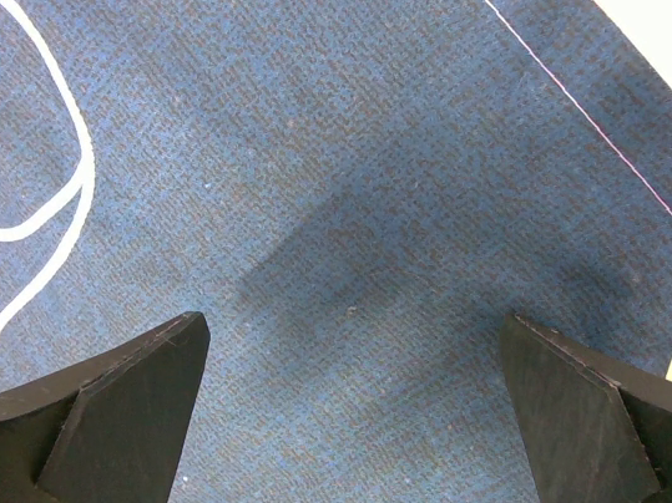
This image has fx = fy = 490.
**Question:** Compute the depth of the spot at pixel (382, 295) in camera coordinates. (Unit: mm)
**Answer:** About 154 mm

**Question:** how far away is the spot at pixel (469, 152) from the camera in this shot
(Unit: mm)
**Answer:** About 139 mm

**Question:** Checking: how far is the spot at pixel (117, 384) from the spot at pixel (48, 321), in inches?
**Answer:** About 4.8 in

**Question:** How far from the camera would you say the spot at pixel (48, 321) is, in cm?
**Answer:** About 19.5 cm

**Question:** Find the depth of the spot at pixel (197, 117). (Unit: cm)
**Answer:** About 16.0 cm

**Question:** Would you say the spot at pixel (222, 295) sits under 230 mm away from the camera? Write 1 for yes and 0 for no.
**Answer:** 1

